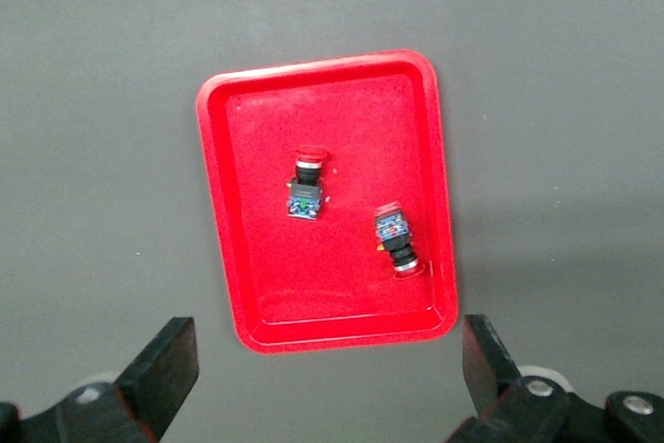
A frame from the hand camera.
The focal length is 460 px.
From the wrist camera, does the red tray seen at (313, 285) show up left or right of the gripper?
left

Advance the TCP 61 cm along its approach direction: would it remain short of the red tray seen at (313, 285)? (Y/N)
N

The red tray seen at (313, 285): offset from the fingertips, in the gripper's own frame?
left 4.7 cm; down 10.9 cm; forward 38.6 cm

